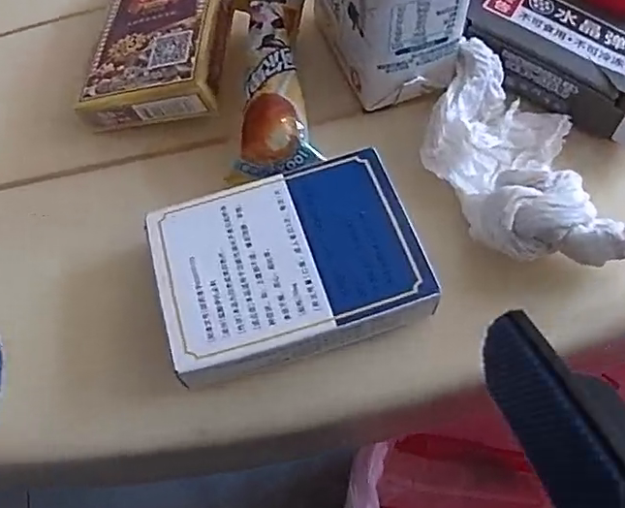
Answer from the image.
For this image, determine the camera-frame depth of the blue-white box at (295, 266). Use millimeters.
roughly 188 millimeters
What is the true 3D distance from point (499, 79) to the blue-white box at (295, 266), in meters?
roughly 0.111 meters
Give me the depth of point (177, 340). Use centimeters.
roughly 17.8 centimeters
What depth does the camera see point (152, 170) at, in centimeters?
roughly 23.3 centimeters
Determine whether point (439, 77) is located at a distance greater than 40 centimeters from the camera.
no
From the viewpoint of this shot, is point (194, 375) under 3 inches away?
no
